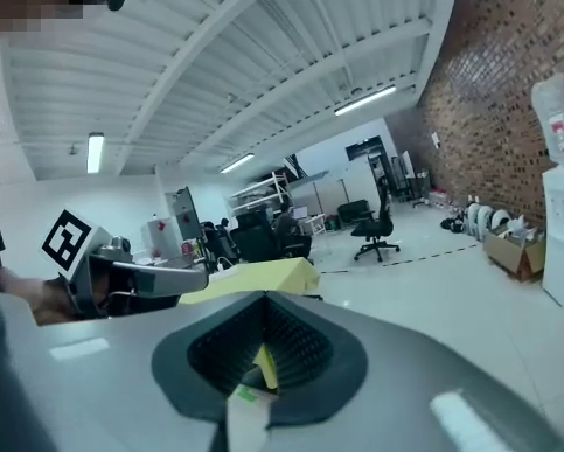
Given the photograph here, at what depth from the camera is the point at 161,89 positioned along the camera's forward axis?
130.8cm

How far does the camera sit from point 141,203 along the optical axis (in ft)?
10.121

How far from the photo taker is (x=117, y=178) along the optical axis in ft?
8.772

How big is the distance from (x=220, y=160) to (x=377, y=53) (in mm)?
4264

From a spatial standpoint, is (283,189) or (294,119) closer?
(294,119)

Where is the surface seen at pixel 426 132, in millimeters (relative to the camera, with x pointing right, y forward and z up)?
(3237, 2959, 1929)

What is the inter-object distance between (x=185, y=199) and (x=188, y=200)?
137 millimetres

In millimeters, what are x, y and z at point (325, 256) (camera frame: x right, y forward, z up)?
(775, 3153, -552)

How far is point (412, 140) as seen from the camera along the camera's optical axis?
3994 mm

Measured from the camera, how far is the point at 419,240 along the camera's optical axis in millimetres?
2389

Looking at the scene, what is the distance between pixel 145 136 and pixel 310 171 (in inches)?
189.65

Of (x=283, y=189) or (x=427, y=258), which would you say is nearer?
(x=427, y=258)

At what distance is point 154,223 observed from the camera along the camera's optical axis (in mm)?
2851

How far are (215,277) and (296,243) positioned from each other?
1.851 m

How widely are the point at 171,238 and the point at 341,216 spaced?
4.159 metres

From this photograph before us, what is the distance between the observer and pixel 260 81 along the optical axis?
76.79 inches

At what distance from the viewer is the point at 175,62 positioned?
110.4cm

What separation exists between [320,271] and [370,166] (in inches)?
133.40

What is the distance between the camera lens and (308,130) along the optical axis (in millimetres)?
3912

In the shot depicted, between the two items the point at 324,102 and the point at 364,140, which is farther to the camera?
the point at 364,140

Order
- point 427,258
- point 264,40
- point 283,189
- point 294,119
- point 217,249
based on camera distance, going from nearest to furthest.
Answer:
point 264,40 → point 427,258 → point 217,249 → point 294,119 → point 283,189

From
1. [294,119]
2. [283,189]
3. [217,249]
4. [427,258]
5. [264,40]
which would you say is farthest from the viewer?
[283,189]

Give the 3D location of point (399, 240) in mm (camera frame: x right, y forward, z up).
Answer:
(1974, 2705, -275)
